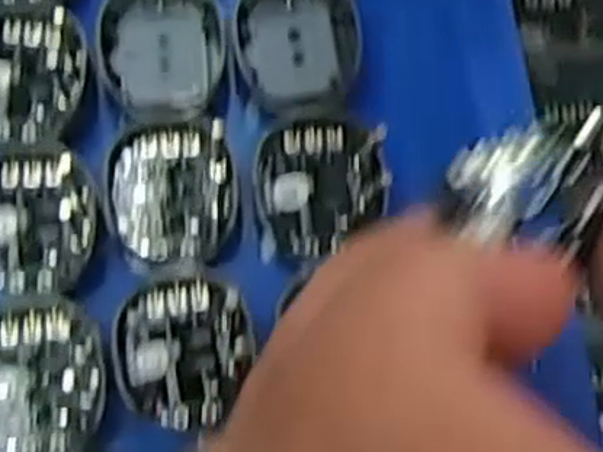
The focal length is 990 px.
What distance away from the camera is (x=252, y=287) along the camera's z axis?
18.6cm

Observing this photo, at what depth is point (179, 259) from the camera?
181 millimetres

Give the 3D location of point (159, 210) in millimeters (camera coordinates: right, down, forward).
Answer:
(-27, -3, 185)

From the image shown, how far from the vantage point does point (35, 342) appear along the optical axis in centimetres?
17.6

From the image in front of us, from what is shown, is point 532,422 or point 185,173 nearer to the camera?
point 532,422

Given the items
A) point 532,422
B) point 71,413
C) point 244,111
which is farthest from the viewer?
point 244,111

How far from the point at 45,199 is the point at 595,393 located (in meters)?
0.110

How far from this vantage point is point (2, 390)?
17.3cm

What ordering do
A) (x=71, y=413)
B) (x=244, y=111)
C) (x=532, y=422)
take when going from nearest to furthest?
1. (x=532, y=422)
2. (x=71, y=413)
3. (x=244, y=111)

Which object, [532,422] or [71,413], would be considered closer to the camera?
[532,422]

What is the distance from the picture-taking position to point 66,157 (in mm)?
186

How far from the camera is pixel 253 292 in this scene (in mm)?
185

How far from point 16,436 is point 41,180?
0.155ft

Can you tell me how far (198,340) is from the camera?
0.589 ft

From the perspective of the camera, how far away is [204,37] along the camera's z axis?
19.6cm

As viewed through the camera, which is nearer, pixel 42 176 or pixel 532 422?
pixel 532 422

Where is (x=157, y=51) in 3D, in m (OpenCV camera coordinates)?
(-0.029, -0.035, 0.195)

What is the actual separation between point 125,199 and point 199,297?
2.3 cm

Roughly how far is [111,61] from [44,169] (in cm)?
2.6

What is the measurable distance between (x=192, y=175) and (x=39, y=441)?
56mm

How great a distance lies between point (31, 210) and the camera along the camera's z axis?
0.600 feet

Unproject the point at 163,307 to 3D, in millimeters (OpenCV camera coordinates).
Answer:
(-25, 15, 180)
